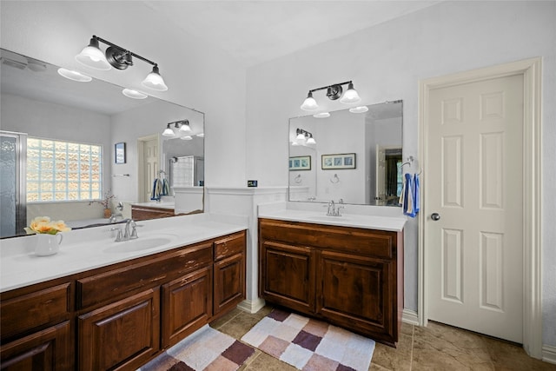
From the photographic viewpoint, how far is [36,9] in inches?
60.2

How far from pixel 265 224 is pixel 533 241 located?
204 cm

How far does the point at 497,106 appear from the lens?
194 centimetres

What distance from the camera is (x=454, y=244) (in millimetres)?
2111

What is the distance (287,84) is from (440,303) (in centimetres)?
268

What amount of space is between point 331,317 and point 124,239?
5.67ft

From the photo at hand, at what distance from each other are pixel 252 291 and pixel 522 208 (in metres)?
2.31

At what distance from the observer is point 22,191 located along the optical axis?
1.49m

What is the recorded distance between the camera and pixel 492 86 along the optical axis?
1.96 metres

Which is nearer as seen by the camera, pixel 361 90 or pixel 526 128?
pixel 526 128

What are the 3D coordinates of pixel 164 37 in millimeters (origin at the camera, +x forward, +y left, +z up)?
(2229, 1027, 1338)

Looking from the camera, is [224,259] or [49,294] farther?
[224,259]

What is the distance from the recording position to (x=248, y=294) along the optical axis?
2.39 meters

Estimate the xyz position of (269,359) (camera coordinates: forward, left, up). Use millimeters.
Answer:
(1730, 58, -1222)

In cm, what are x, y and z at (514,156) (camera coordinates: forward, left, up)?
(188, -181, 22)

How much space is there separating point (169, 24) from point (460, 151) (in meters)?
2.82

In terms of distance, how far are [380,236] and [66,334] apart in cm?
191

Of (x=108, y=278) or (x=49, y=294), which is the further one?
(x=108, y=278)

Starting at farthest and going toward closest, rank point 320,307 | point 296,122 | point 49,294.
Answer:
point 296,122 > point 320,307 > point 49,294

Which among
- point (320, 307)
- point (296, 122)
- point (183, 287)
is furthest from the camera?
point (296, 122)

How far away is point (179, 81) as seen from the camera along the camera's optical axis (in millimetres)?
2367

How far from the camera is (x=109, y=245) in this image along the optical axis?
168cm

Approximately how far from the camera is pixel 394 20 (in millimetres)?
2266
